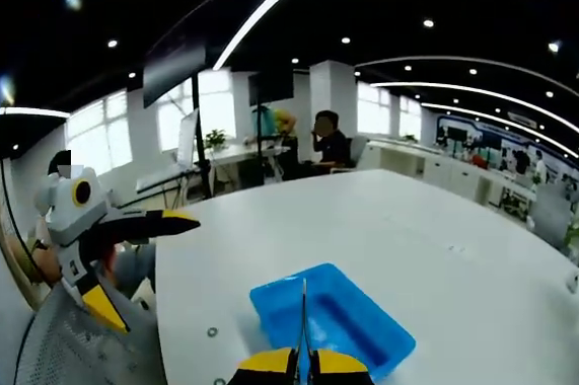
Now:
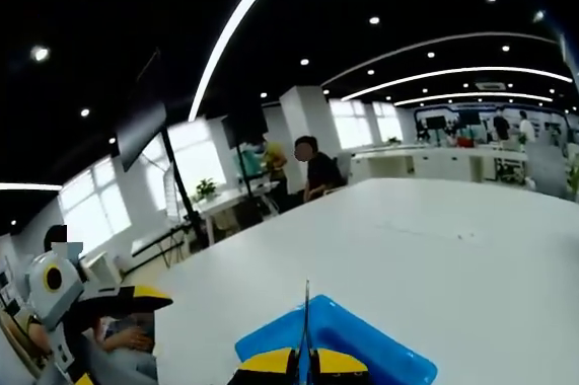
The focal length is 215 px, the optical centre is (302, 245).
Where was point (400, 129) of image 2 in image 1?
[420, 129]
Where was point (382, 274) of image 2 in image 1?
[379, 259]
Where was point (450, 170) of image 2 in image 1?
[458, 184]
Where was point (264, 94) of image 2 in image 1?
[295, 60]
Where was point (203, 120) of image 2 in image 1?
[227, 71]
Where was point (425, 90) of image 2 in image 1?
[456, 101]
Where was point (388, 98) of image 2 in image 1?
[417, 97]
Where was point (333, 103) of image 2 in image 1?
[361, 86]
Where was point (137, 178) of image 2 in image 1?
[149, 116]
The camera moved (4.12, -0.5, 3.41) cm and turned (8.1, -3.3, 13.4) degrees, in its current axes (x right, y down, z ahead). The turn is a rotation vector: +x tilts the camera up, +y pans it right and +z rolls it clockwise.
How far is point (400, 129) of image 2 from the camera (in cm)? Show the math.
In image 1: (420, 129)
Lens distortion: too large to triangulate
Estimated depth ≈ 564.7 cm
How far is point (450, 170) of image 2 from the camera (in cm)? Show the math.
In image 1: (458, 184)
Lens distortion: too large to triangulate
Estimated depth ≈ 192.6 cm
